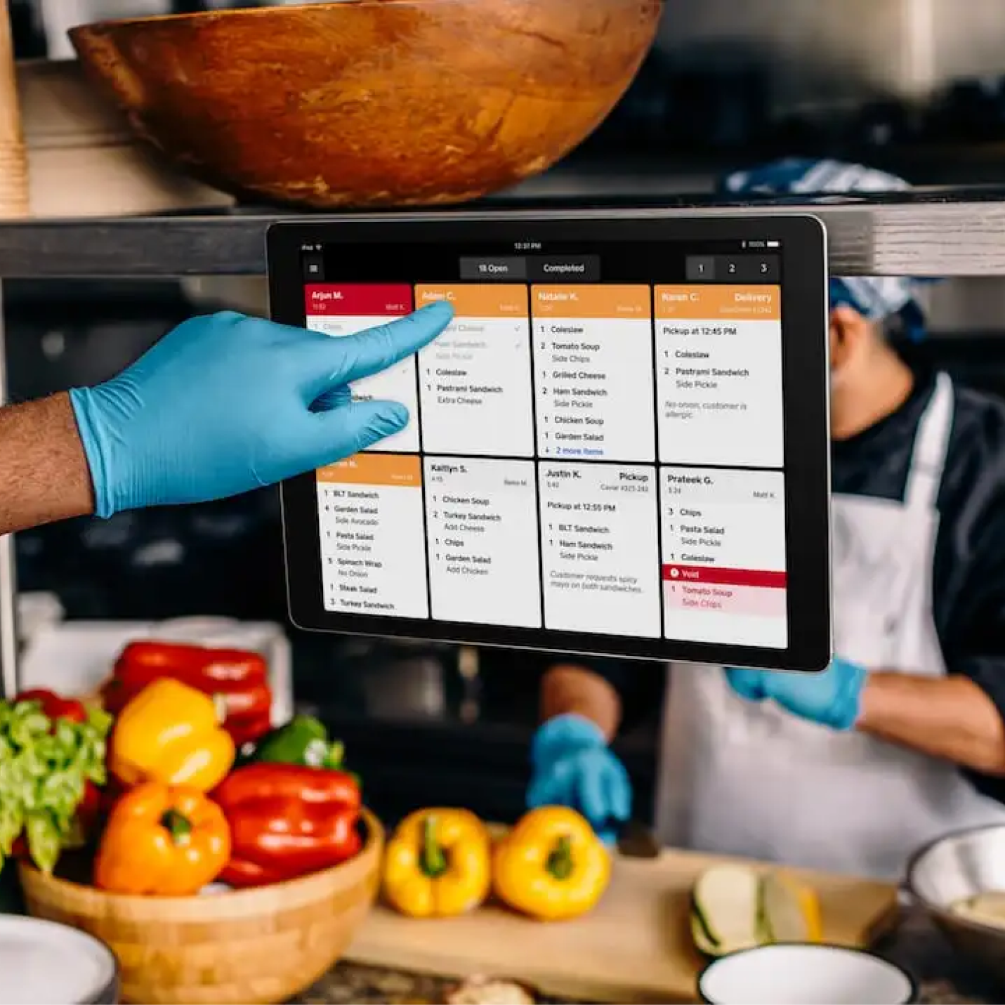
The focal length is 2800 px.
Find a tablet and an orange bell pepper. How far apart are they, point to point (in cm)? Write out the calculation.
Tablet: pixel (578, 434), depth ≈ 142.0 cm
Orange bell pepper: pixel (162, 843), depth ≈ 165.0 cm
Offset in the image plane ≈ 33.2 cm
Depth offset = 165.0 − 142.0 = 23.0 cm
Straight-line distance = √(offset in the image plane² + depth offset²) = √(33.2² + 23.0²) = 40.4 cm
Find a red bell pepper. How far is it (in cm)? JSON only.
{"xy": [71, 715], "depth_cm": 175.5}
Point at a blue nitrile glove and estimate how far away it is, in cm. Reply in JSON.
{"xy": [239, 406], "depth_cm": 144.4}
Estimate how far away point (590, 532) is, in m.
1.434
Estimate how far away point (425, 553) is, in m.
1.474
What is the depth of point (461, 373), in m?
1.443
